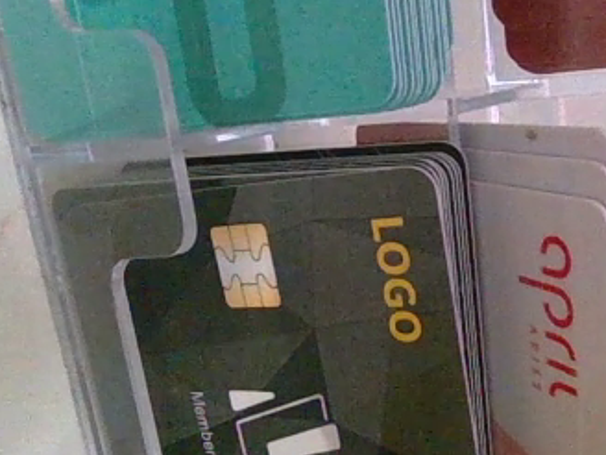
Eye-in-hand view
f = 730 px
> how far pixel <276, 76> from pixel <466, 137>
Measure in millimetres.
24 mm.
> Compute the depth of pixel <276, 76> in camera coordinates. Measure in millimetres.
83 mm.
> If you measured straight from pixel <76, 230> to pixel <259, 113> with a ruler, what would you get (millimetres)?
36 mm.
